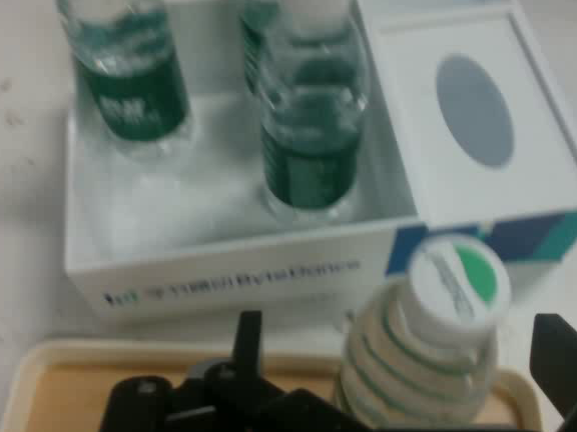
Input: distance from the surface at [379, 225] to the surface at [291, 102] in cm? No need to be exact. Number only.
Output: 8
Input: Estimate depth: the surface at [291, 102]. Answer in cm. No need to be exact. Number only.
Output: 31
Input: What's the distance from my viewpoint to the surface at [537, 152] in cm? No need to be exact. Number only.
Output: 35
